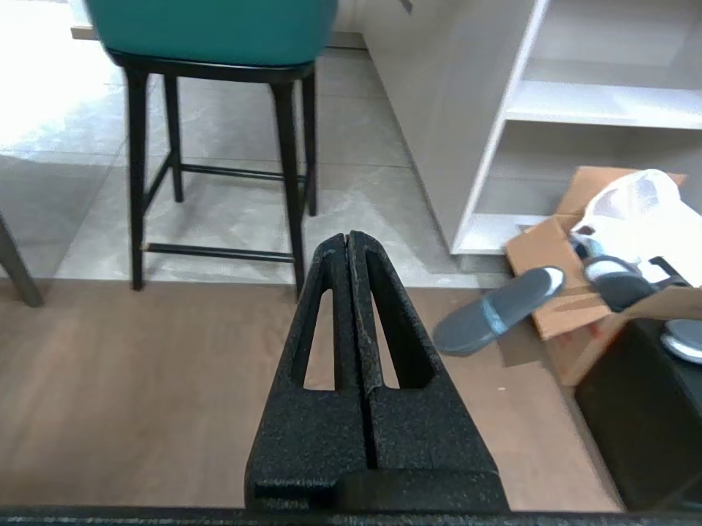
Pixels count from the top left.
[request] Would you say point (24, 221) sits under 280 cm away from the camera?
A: Yes
B: No
[reply] A
[request] Distance from camera: which is greater, point (333, 202) or point (480, 42)?
A: point (480, 42)
B: point (333, 202)
[reply] B
[request] Estimate the camera's range to point (238, 269).
A: 71.0 cm
B: 43.4 cm
C: 116.1 cm
[reply] C
[request] Give me the depth of point (641, 75).
A: 76.8 cm
B: 116.2 cm
[reply] B
[request] How far into the scene is point (685, 170), counting from the camera?
A: 49.3 cm
B: 31.7 cm
C: 119.3 cm
D: 76.7 cm
[reply] C
[request] If I'm looking through this camera, how far away is point (228, 212)?
A: 76.3 cm
B: 132.6 cm
[reply] B
[request] Checking: how far is point (228, 212) from point (685, 170)?
A: 215.8 cm
B: 116.2 cm
[reply] B
